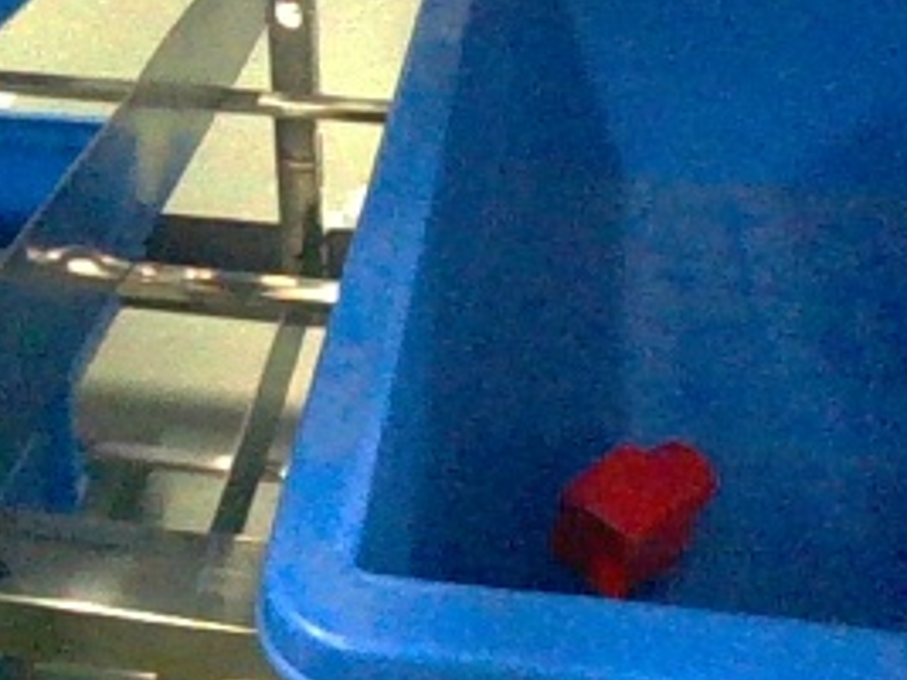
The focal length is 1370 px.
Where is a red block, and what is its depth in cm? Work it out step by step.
Location: (633, 515)
Opposite edges: (573, 573), (696, 450)
Size in the image = √((696 − 573)² + (573 − 450)²) = 174 px
True size ≈ 6.0 cm
Depth = focal length × true size / size in the image = 1370 × 6.0 / 174 = 47.2 cm
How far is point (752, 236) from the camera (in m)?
0.66
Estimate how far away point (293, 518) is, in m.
0.26
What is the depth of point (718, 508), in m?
0.52
